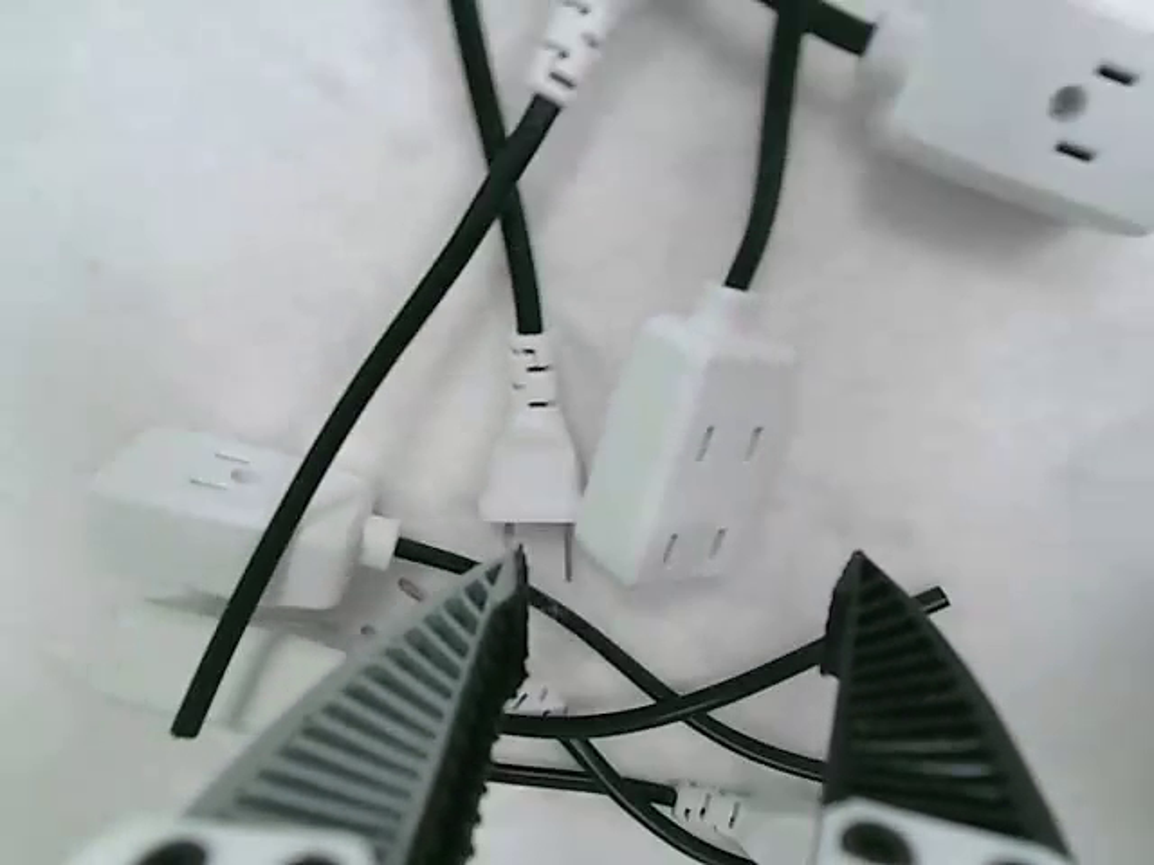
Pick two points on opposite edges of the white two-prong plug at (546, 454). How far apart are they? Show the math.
Real size: about 1.7 cm
Edges: (494, 446), (578, 460)
Apparent size = sqrt((578 - 494)^2 + (460 - 446)^2) = 85 px
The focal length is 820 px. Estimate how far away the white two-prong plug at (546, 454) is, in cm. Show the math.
Depth = focal length * real size / apparent size = 820 * 1.7 / 85 = 16.4 cm
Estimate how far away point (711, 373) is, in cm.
13.8
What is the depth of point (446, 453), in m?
0.162
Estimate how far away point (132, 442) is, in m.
0.156
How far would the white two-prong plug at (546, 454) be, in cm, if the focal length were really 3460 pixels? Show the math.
Depth = focal length * real size / apparent size = 3460 * 1.7 / 85 = 69.2 cm
